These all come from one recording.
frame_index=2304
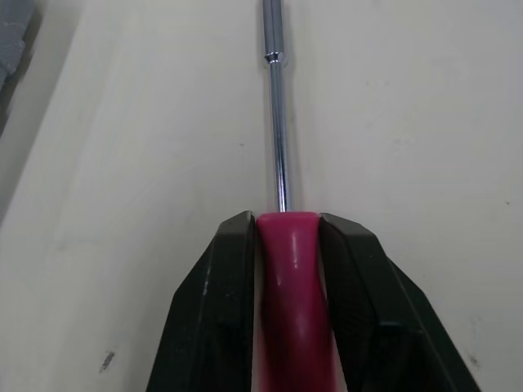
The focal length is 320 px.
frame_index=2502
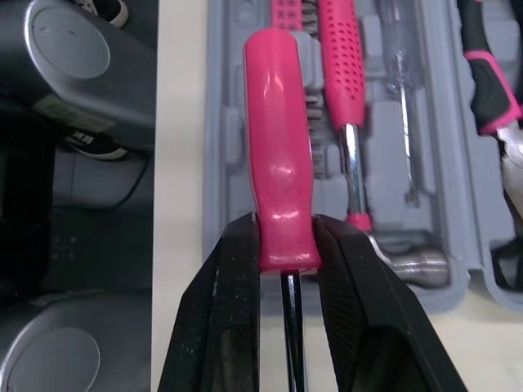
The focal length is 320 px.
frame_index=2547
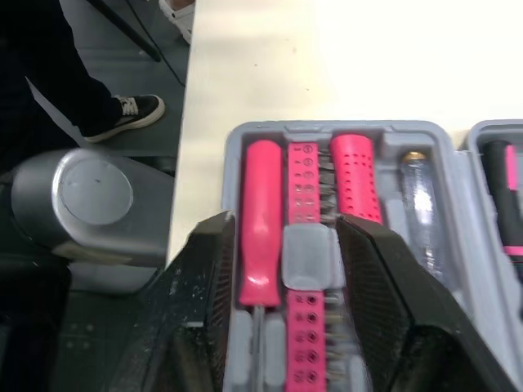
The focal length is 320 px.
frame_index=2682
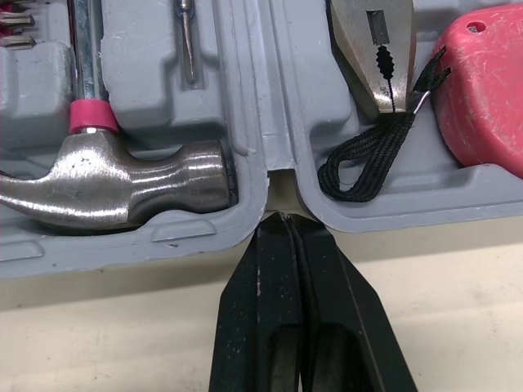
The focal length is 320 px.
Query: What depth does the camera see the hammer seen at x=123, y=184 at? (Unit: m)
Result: 0.085
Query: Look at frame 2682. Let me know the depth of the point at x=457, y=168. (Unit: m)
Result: 0.102
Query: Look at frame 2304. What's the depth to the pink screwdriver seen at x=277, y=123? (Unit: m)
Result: 0.108
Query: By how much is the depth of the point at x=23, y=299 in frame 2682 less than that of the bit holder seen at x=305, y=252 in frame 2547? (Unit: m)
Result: 0.057
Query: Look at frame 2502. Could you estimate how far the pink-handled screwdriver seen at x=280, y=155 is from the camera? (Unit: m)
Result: 0.098
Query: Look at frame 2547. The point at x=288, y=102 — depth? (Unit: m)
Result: 0.206
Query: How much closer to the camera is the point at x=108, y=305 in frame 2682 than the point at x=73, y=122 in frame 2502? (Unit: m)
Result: 0.176
